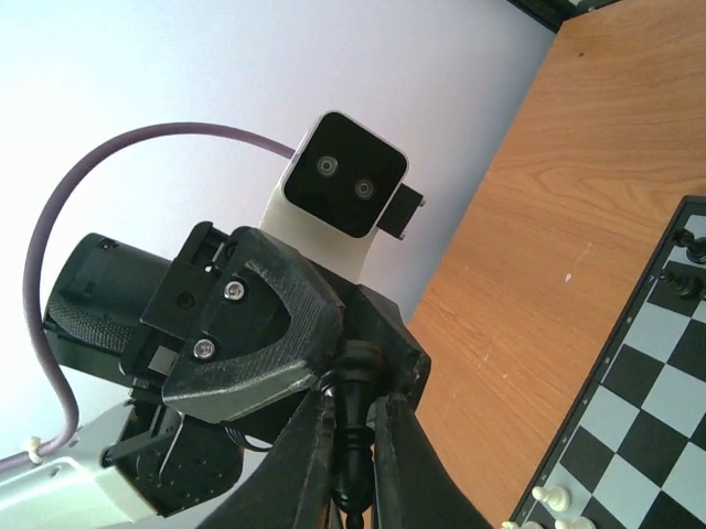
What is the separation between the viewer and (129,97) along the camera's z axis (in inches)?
20.38

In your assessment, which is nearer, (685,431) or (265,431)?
(265,431)

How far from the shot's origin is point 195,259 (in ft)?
0.56

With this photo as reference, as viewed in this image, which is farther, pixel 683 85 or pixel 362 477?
pixel 683 85

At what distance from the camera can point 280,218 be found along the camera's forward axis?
180 millimetres

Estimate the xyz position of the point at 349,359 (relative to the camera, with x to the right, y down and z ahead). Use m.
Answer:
(-0.001, 0.022, 0.096)

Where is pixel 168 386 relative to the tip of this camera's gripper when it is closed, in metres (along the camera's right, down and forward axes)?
(-0.061, 0.008, 0.044)

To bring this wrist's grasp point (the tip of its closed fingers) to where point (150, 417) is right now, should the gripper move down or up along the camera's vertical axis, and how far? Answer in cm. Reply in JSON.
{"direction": "down", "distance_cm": 6.5}

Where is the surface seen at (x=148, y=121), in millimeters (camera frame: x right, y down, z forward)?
(-252, -174, 529)

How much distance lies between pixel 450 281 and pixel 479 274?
0.06 meters

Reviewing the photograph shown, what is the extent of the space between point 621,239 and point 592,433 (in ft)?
0.51

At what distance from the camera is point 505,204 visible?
0.51 metres

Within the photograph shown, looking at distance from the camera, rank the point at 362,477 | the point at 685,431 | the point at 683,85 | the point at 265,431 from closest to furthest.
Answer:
the point at 362,477
the point at 265,431
the point at 685,431
the point at 683,85

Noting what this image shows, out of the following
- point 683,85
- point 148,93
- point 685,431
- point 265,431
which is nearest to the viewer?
point 265,431

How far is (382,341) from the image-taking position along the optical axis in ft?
0.41

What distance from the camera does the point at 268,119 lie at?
55.7 cm

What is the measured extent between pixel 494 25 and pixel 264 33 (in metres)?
0.31

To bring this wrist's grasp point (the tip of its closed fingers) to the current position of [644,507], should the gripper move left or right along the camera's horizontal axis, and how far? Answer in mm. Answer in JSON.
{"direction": "right", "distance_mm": 166}

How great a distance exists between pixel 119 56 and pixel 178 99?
77mm

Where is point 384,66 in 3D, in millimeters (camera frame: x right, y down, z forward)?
(42, -258, 567)

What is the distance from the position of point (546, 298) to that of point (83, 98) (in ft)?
1.83

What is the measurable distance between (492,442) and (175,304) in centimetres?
33.2

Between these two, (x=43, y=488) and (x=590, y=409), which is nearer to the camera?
(x=43, y=488)

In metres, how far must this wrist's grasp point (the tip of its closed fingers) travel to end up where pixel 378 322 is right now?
0.04

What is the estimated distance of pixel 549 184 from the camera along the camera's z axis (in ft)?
1.47

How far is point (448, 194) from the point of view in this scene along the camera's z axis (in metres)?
0.63

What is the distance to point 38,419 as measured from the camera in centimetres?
58.2
